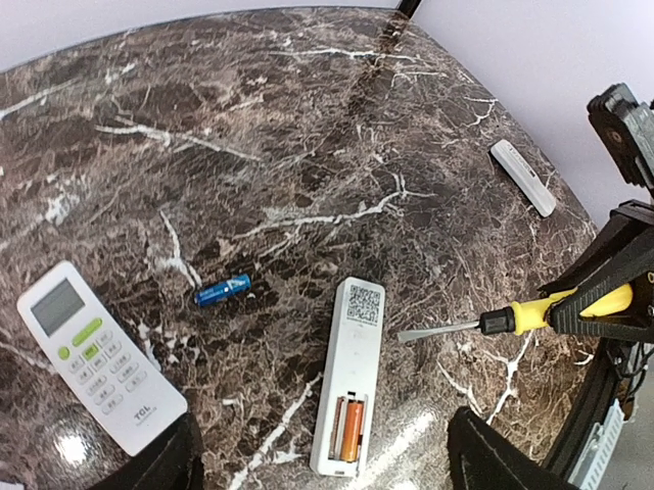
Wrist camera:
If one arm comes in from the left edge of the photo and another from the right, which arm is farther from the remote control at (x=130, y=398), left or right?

right

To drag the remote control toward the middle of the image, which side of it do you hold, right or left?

right

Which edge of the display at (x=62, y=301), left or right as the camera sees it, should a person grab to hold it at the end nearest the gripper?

right

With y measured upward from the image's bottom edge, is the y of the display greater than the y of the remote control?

yes

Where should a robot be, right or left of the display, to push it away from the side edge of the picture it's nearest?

left

